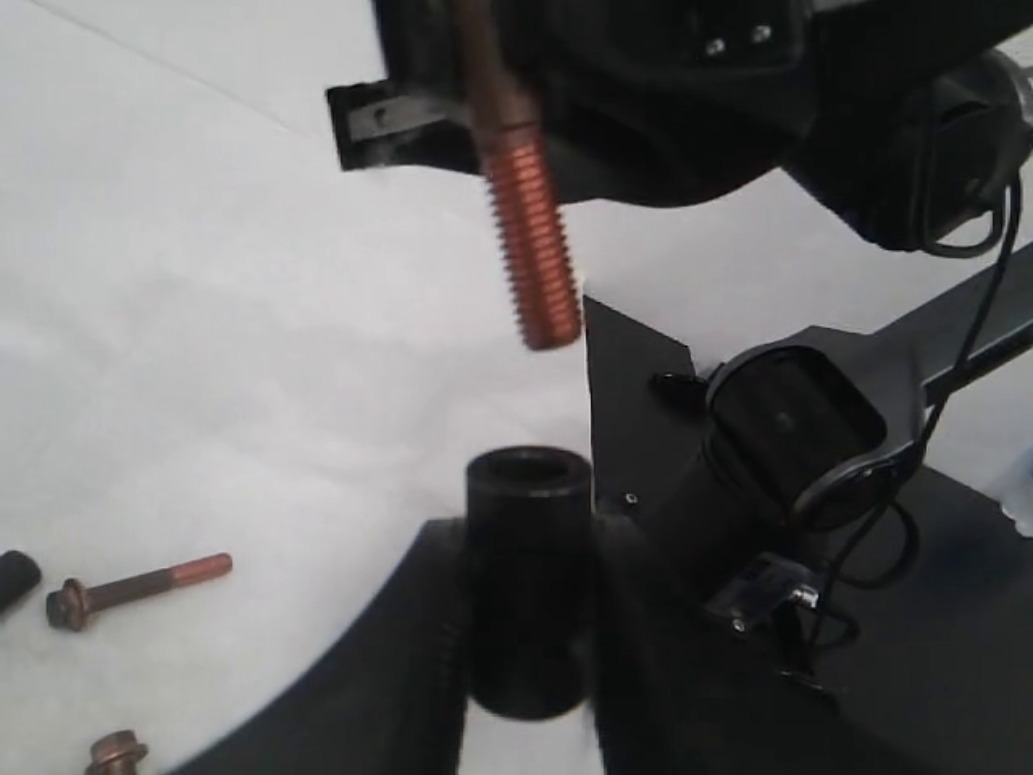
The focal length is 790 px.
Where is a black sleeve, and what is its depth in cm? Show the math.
Position in the image: (531, 535)
Edge pixels: (528, 446), (528, 720)
Size in pixels = 720 - 446 = 274 px
Actual size ≈ 3.6 cm
Depth = focal length × actual size / size in pixels = 790 × 3.6 / 274 = 10.4 cm
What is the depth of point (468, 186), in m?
0.713
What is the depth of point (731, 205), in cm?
72.3
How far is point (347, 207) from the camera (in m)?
0.645
